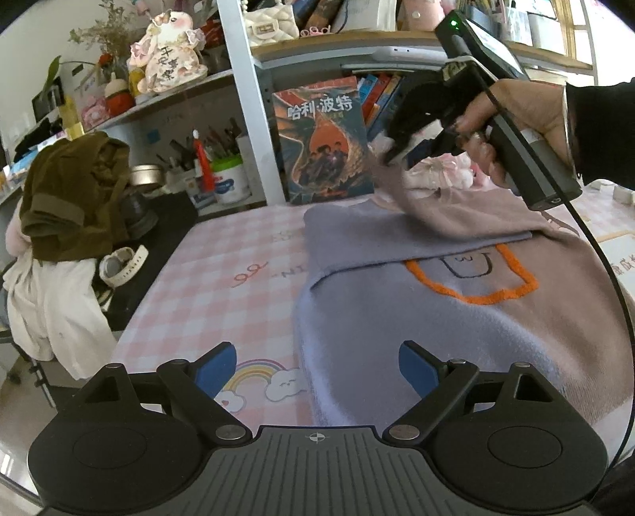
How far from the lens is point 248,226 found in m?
0.532

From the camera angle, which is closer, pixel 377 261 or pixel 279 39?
pixel 377 261

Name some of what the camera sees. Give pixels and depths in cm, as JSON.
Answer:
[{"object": "sweater", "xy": [456, 317], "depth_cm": 24.4}, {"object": "tabletop", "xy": [206, 278], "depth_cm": 40.5}, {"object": "book", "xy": [324, 143], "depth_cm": 51.6}]

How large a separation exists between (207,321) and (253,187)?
412 mm

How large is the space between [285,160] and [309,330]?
0.385 m

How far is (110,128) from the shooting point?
0.564 metres

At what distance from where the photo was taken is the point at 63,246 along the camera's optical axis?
0.371 metres

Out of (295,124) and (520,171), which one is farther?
(295,124)

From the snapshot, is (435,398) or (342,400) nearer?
(435,398)

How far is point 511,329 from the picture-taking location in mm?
214

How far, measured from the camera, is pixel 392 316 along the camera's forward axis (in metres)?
0.264

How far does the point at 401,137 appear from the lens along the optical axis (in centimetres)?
24.8

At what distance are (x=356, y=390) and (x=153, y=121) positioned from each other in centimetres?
93.5

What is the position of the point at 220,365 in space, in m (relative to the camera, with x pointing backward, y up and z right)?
(-0.112, -0.037, -0.039)

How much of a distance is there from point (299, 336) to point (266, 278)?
5.18 inches

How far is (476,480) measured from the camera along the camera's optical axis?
40 millimetres

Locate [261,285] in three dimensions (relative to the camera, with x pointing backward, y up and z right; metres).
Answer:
(-0.365, -0.014, -0.070)

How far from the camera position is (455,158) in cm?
48.4
